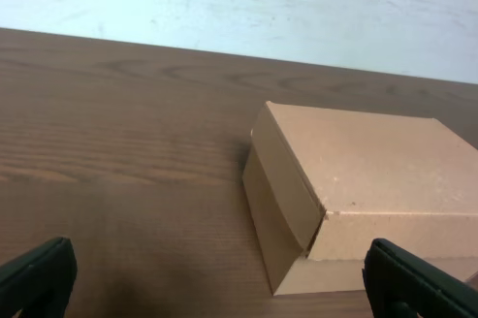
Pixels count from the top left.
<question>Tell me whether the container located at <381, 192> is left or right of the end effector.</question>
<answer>Right</answer>
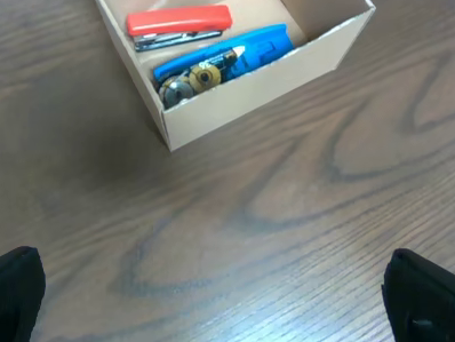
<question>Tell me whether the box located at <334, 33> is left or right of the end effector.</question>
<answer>Right</answer>
